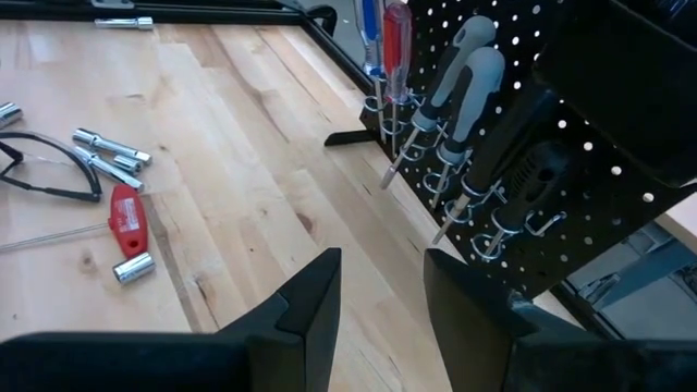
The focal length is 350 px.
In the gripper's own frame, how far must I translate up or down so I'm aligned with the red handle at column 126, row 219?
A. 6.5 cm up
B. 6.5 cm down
B
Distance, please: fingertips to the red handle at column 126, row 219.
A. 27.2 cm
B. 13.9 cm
A
